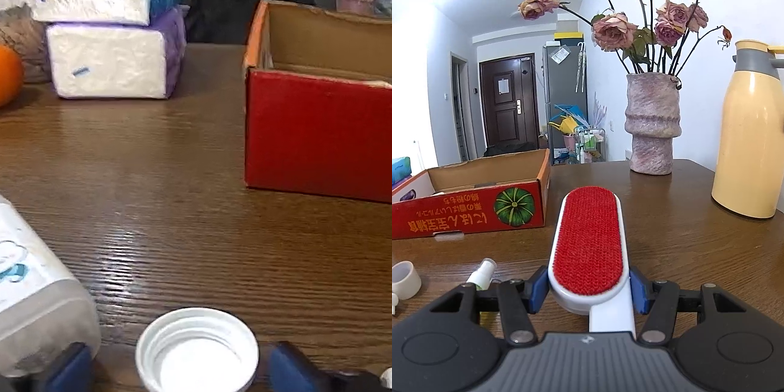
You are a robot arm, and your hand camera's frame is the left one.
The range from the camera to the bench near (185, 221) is 239 mm.
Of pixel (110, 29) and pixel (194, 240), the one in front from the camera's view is pixel (194, 240).
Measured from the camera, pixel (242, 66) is 452 mm away.
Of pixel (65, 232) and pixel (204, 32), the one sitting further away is pixel (204, 32).
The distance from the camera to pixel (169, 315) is 163 mm.
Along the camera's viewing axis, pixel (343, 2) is 2387 mm out.
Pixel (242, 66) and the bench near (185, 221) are 262 mm apart.
